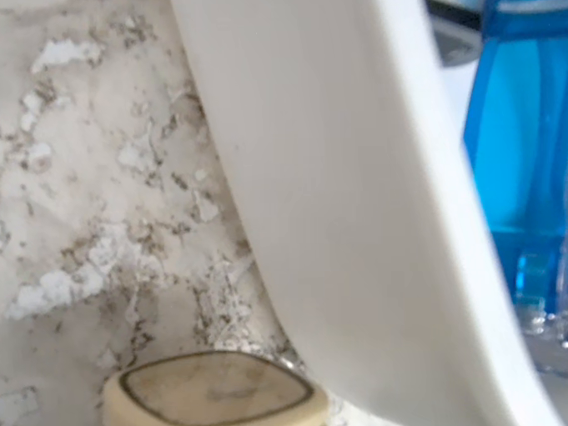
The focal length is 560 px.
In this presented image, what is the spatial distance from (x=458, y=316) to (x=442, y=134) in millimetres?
18

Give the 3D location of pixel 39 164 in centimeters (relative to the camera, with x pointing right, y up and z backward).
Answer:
(-4.5, 0.8, -10.0)

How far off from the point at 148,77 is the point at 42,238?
38mm

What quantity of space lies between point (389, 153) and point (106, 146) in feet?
0.210

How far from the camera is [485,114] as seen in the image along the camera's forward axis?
0.119m

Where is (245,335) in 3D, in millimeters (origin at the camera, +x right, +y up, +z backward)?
(-8, -25, -118)

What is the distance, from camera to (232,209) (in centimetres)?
12.1

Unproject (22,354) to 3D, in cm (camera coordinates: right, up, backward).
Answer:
(-4.7, -2.4, -9.3)

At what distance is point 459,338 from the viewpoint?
63mm

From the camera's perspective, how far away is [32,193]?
0.099 meters

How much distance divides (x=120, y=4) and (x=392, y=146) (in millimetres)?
75

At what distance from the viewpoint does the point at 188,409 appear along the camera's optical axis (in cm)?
8.0

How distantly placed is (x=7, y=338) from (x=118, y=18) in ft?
0.204

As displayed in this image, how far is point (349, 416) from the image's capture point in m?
0.130

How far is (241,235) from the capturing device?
12.1 cm

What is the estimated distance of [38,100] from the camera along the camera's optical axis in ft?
0.335

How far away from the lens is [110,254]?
10.5 cm
